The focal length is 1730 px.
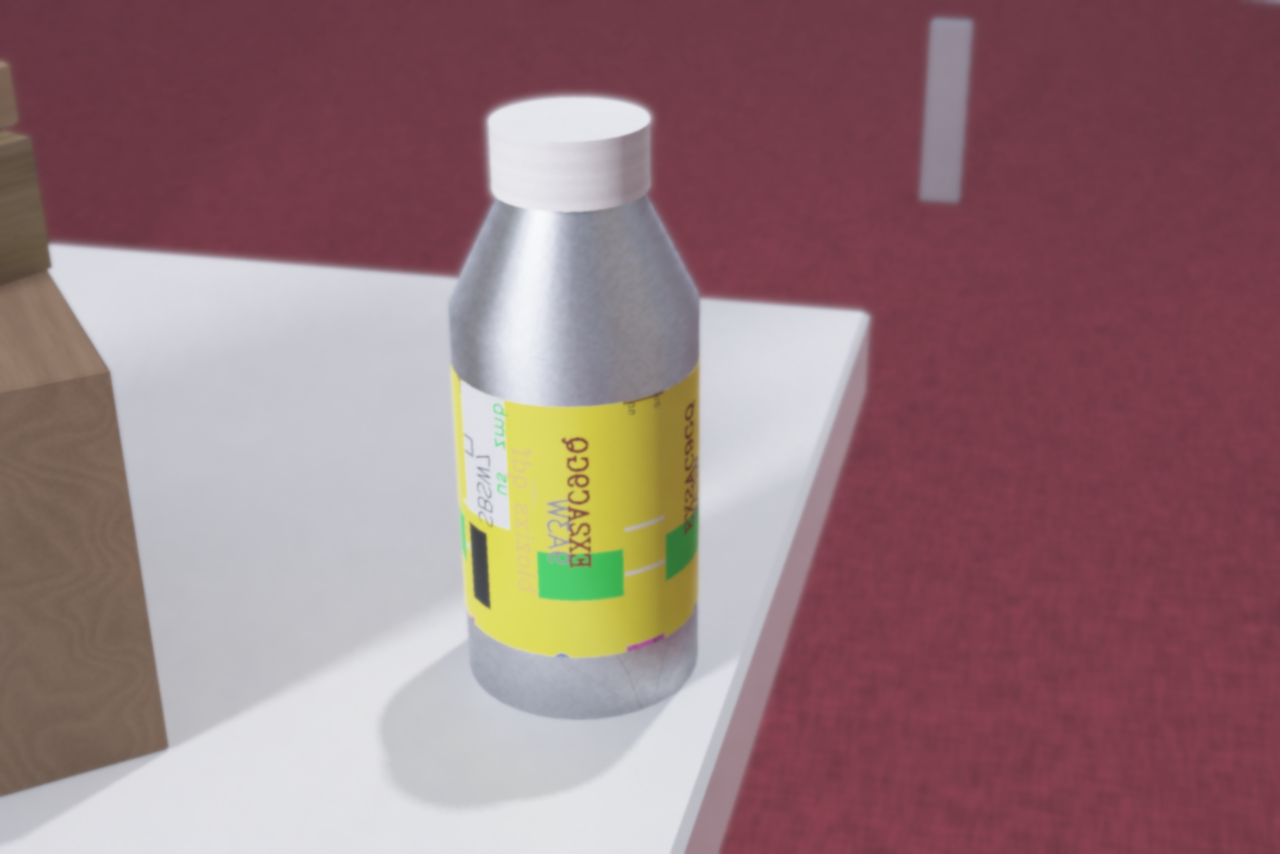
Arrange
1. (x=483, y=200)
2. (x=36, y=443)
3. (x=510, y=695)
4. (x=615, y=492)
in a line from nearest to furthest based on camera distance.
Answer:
(x=36, y=443)
(x=615, y=492)
(x=510, y=695)
(x=483, y=200)

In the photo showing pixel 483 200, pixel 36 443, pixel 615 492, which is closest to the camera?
pixel 36 443

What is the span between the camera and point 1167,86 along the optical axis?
3.741 meters

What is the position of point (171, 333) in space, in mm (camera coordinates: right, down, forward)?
(-145, -29, 534)

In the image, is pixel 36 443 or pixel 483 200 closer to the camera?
pixel 36 443

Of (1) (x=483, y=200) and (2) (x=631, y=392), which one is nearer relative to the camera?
(2) (x=631, y=392)

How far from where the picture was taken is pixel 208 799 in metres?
0.327

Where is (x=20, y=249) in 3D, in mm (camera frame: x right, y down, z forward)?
(-123, -35, 344)

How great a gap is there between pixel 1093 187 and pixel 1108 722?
167.4cm

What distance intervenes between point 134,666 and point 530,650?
7.6cm

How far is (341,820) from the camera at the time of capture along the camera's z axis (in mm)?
321

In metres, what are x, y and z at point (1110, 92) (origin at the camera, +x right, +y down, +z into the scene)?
(1.007, -0.716, 3.701)

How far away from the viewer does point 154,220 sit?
2998 millimetres

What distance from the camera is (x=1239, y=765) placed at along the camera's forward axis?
1585mm

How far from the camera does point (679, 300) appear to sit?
325 millimetres

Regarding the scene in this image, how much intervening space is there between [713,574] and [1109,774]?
4.185ft

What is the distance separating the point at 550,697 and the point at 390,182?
291.0 cm

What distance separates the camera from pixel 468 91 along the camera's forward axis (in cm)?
375.6

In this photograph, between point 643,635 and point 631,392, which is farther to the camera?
point 643,635

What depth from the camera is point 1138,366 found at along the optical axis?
2.398 metres

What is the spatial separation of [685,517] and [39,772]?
0.436 ft

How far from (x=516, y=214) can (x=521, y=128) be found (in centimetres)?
1.6

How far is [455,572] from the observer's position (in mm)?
402
